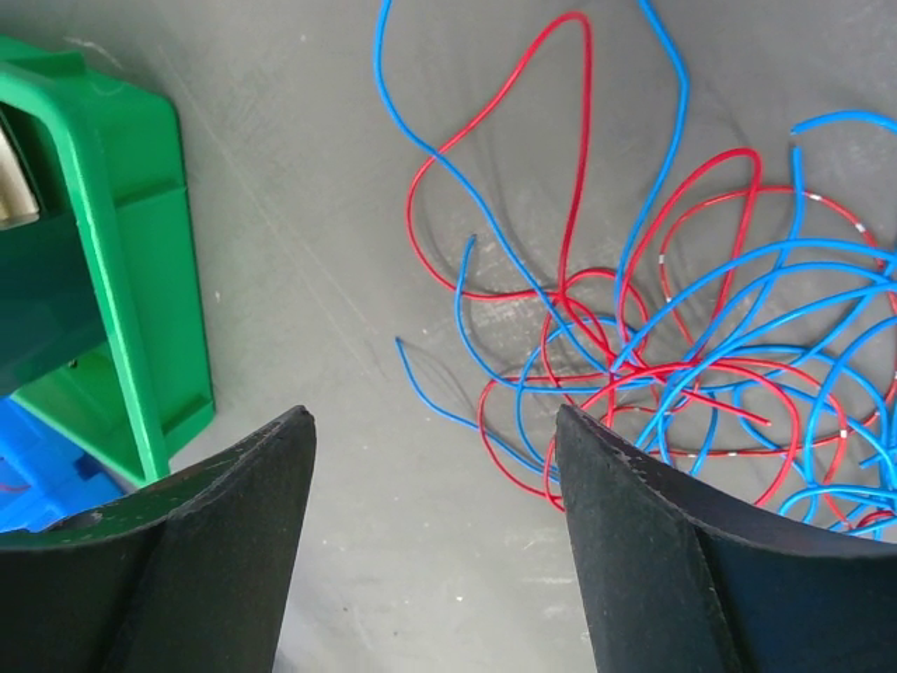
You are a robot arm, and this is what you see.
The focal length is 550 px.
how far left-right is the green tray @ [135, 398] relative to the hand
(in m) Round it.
left: 0.16 m
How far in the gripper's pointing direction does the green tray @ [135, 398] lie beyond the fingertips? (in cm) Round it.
8 cm
